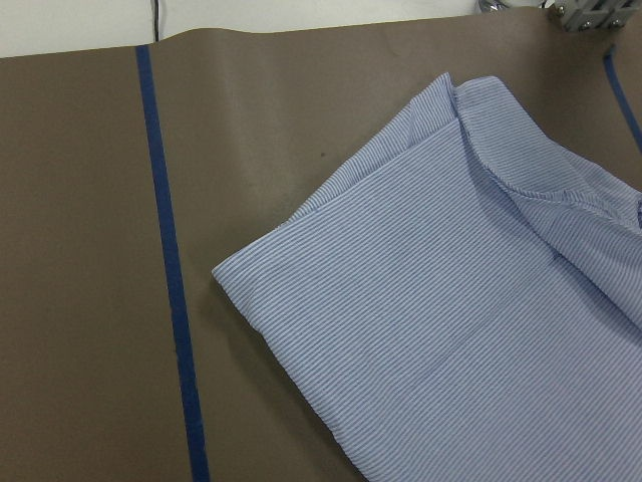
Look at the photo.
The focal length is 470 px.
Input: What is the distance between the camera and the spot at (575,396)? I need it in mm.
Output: 317
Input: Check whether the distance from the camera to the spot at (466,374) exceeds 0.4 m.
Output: nope
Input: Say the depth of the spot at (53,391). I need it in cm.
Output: 27.5
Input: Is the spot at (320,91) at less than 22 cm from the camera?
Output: nope
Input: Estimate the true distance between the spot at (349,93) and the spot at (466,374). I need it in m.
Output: 0.227
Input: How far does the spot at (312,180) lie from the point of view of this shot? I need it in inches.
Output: 13.5
